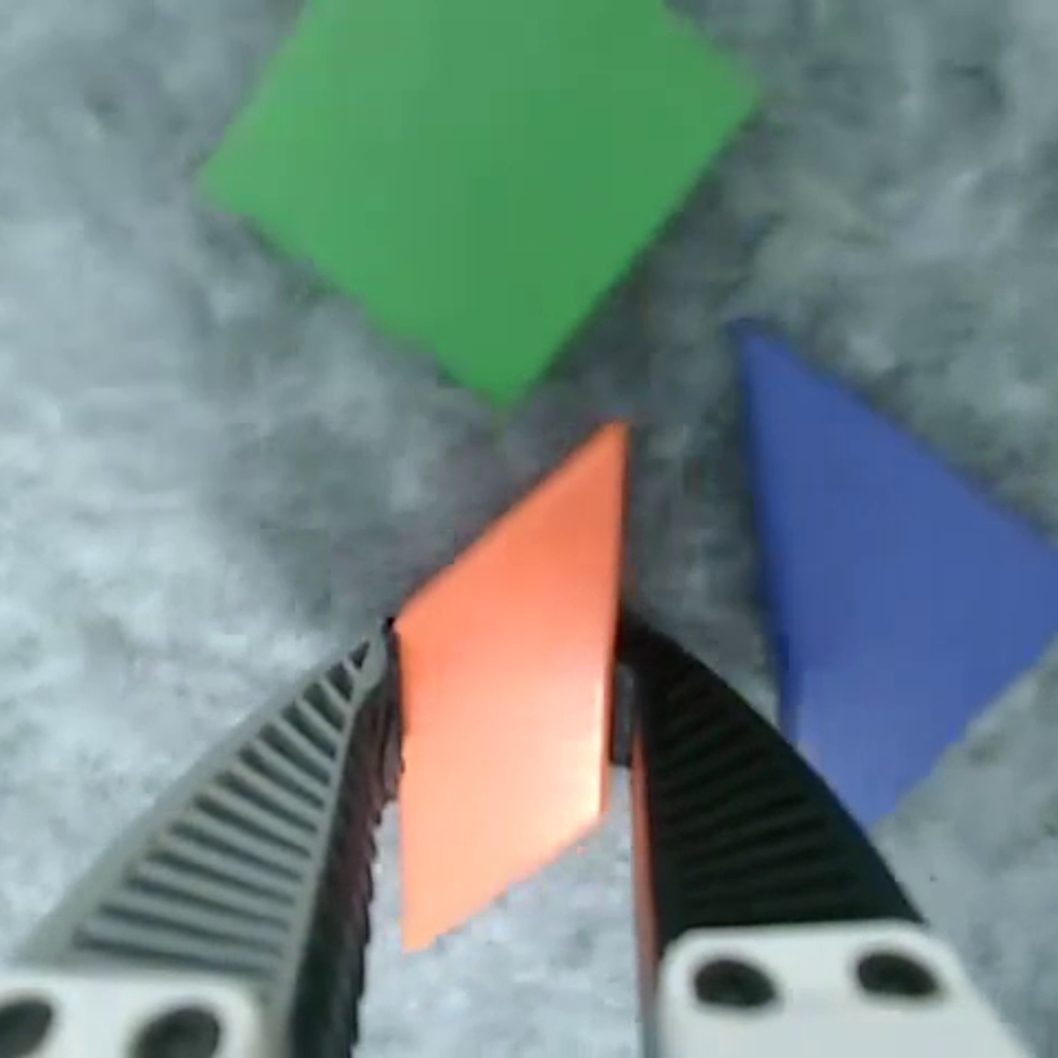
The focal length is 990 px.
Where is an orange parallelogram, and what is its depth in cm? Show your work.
Position in the image: (510, 684)
Endpoints: (398, 680), (612, 691)
Apparent span = √((612 − 398)² + (691 − 680)²) = 214 px
True span ≈ 2.5 cm
Depth = focal length × true span ÷ apparent span = 990 × 2.5 ÷ 214 = 11.6 cm
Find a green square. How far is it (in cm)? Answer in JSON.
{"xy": [477, 166], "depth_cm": 8.8}
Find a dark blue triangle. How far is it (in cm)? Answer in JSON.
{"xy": [884, 580], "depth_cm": 10.6}
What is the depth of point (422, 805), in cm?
12.3
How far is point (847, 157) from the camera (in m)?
0.097
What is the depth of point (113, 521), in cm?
11.2
